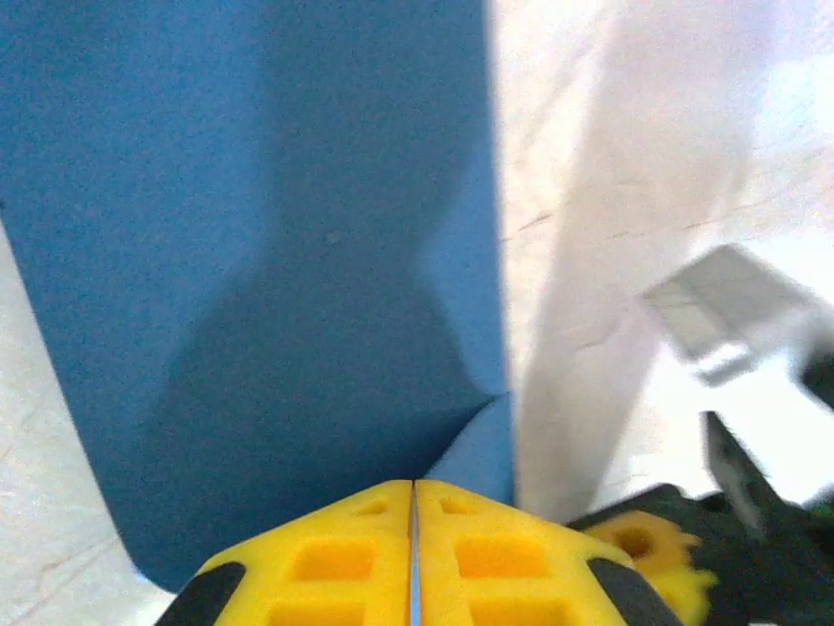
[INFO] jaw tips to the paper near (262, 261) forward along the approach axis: 0.021 metres.
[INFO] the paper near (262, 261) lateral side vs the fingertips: Left.
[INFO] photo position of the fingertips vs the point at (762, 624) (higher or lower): Higher.
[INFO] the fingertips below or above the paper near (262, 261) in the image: Below.
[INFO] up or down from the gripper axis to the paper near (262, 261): Up.
